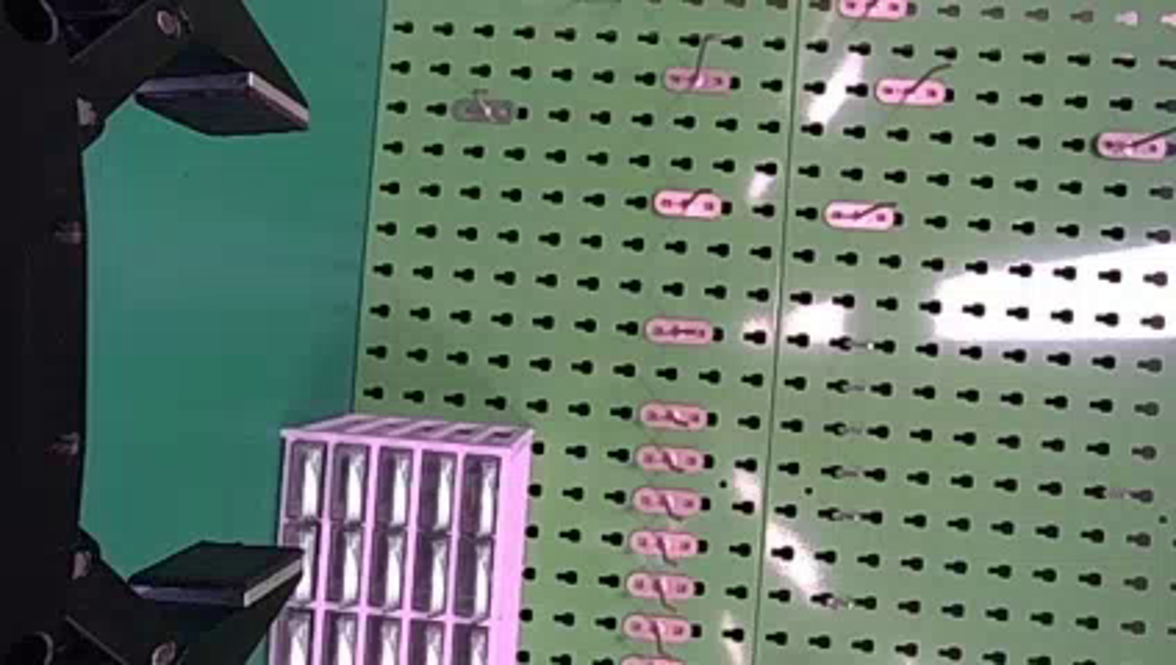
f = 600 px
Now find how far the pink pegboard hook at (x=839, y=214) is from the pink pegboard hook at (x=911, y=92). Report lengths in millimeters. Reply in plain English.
The estimated distance from the pink pegboard hook at (x=839, y=214) to the pink pegboard hook at (x=911, y=92) is 164 mm.
